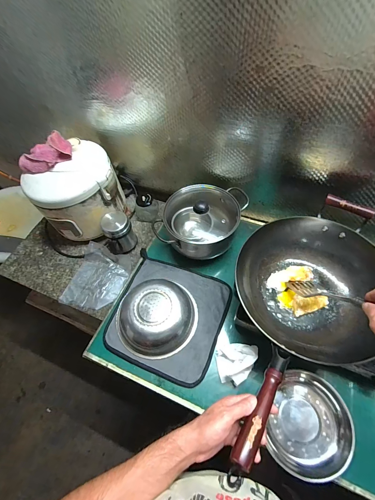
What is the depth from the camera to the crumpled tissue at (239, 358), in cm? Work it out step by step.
Edge pixels: (240, 343), (221, 383)
Real span parallel to the image plane ≈ 10.5 cm
Apparent span = √((240 − 221)² + (383 − 343)²) = 44 px
Focal length ≈ 240 px
Distance = focal length × real span ÷ apparent span = 240 × 10.5 ÷ 44 = 57.3 cm
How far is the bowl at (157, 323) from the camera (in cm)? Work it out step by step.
Edge pixels: (117, 318), (197, 318)
Real span parallel to the image plane ≈ 20.8 cm
Apparent span = 197 − 117 = 80 px
Distance = focal length × real span ÷ apparent span = 240 × 20.8 ÷ 80 = 62.4 cm
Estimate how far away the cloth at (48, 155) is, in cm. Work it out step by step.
Edge pixels: (24, 173), (67, 140)
Real span parallel to the image plane ≈ 15.0 cm
Apparent span = √((67 − 24)² + (173 − 140)²) = 54 px
Distance = focal length × real span ÷ apparent span = 240 × 15.0 ÷ 54 = 66.7 cm
